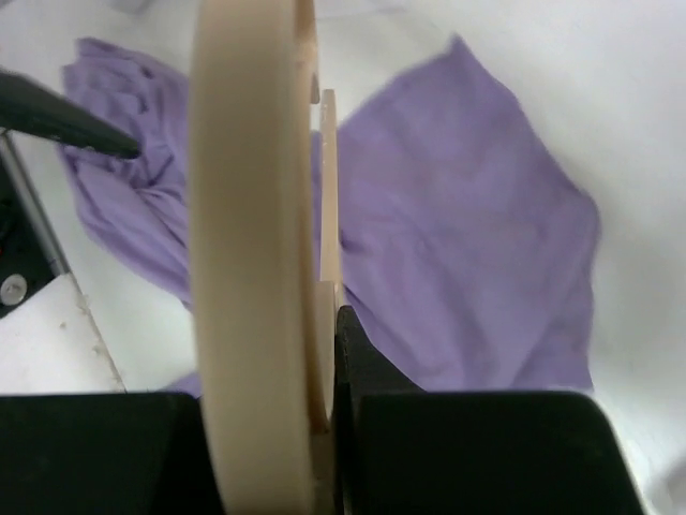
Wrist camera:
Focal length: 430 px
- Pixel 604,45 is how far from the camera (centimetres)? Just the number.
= 36.1
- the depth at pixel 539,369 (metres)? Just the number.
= 0.296
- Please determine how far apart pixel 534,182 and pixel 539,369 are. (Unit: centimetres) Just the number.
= 13.9
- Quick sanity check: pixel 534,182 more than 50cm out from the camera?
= No.
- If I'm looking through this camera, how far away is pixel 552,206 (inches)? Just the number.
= 12.1
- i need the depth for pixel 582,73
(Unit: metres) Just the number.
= 0.358
